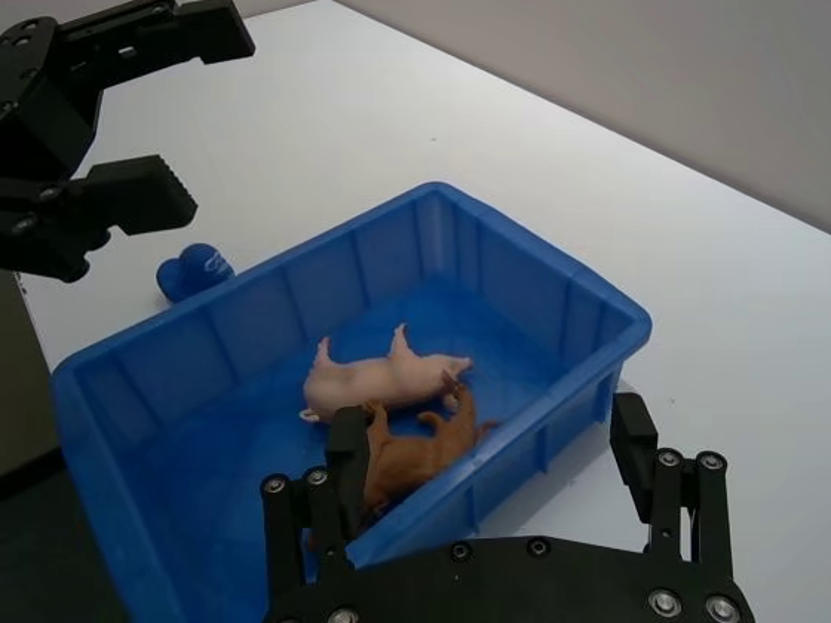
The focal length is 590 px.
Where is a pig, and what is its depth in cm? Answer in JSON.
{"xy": [401, 378], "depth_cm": 32.1}
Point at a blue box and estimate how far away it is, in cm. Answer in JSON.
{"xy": [175, 411], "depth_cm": 32.6}
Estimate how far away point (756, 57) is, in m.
0.440
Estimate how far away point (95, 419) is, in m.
0.258
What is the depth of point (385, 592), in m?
0.114
